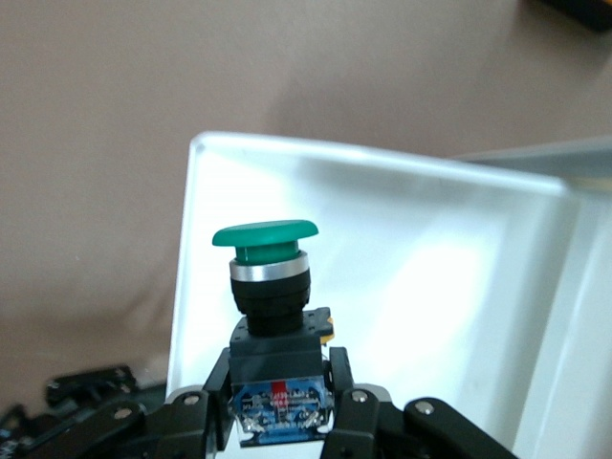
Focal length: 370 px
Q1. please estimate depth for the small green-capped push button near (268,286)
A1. approximately 0.123 m

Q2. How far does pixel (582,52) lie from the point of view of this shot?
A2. approximately 0.279 m

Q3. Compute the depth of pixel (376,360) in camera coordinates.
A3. approximately 0.270 m

